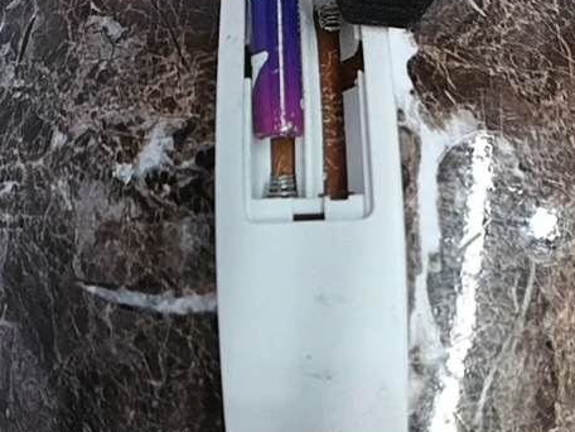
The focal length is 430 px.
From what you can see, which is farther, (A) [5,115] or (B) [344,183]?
(A) [5,115]

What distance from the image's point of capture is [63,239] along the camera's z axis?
10.5cm

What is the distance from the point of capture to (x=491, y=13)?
11.0 cm

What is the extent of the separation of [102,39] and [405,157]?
0.307ft

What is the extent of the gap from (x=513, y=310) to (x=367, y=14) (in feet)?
0.251

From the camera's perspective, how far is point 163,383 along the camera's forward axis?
9.7 cm

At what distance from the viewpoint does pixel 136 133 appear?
10.9 centimetres

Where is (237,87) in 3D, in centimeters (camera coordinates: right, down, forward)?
(-1.0, -2.5, 8.3)

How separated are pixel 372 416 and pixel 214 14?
0.358ft

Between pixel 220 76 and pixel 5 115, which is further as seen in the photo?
pixel 5 115

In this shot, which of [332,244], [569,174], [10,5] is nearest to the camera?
[332,244]

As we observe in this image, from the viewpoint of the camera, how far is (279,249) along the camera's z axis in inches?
3.09

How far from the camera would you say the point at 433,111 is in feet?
0.344

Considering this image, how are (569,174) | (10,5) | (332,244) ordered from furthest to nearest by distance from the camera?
(10,5), (569,174), (332,244)

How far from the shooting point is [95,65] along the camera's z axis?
0.114 metres

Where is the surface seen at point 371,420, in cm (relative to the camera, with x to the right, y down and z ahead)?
(1.5, 3.7, 7.2)

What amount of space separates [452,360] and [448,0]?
0.328 feet

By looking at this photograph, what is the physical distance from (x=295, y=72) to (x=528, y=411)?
0.098 m

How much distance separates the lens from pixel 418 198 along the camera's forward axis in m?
0.101

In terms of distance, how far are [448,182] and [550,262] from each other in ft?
0.113

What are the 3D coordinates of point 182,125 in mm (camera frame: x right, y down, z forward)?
(-27, -23, 108)

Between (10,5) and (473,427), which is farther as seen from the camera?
(10,5)

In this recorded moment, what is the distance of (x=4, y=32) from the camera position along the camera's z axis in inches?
4.71
